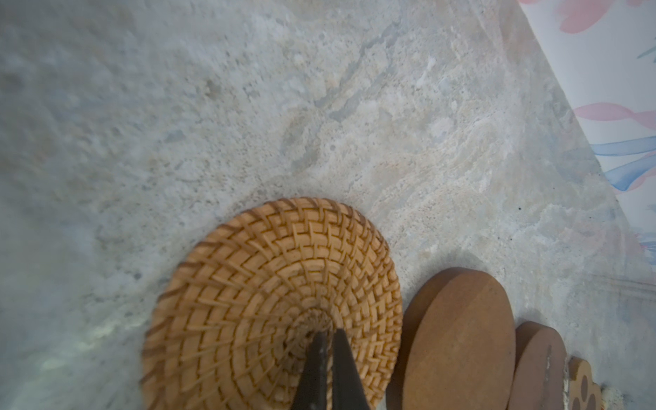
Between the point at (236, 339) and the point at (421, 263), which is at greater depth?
The point at (421, 263), I'd say.
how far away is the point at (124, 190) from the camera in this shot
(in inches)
The depth is 2.7 in.
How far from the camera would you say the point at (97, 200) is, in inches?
2.6 in from the camera.
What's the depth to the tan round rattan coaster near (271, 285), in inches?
The tan round rattan coaster near (271, 285) sits about 3.3 in away.
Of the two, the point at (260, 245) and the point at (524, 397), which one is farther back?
The point at (524, 397) lies farther out.
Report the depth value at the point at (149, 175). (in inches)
The depth is 2.8 in.
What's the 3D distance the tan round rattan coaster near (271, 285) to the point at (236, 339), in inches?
approx 0.8 in
